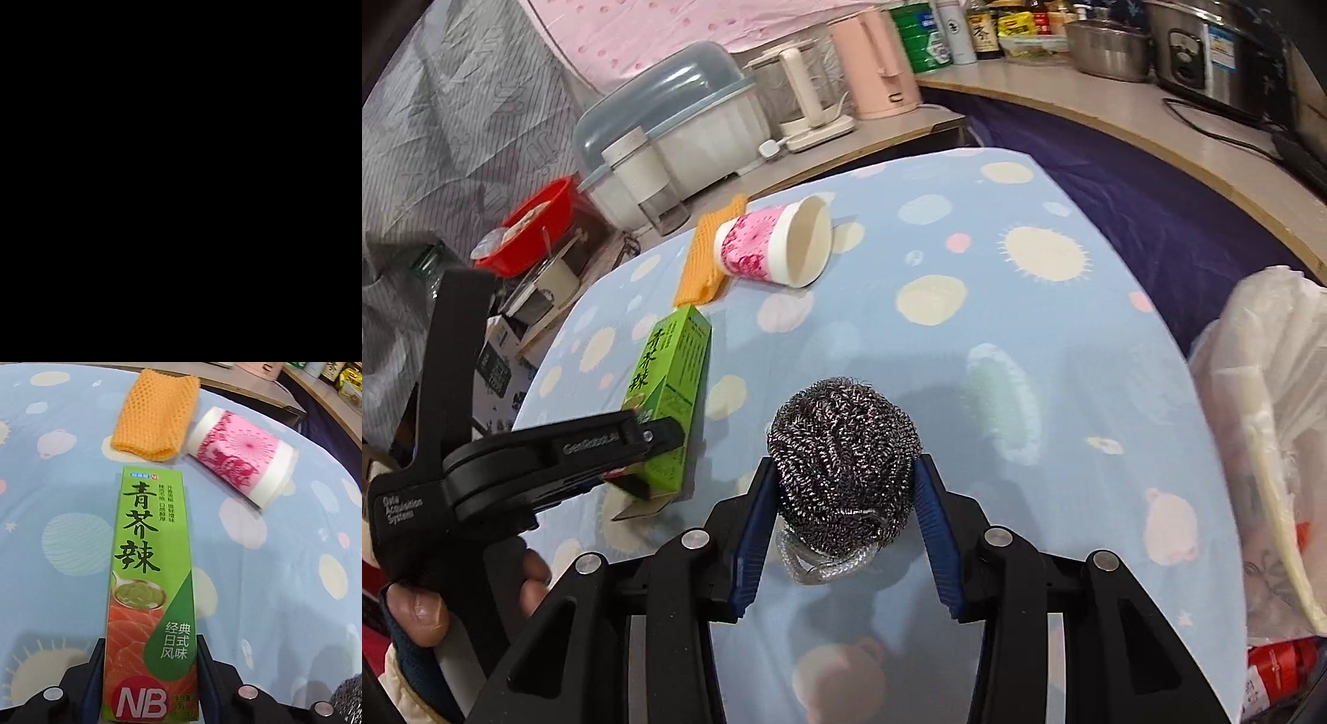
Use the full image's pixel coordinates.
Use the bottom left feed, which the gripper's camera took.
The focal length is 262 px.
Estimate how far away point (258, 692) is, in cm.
7.5
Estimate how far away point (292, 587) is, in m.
0.186
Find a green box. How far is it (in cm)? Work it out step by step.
Position in the image: (151, 593)
Edges: (109, 594), (192, 594)
Apparent size = 192 − 109 = 83 px
Actual size ≈ 3.7 cm
Distance = focal length × actual size / apparent size = 262 × 3.7 / 83 = 11.7 cm
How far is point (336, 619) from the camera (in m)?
0.185
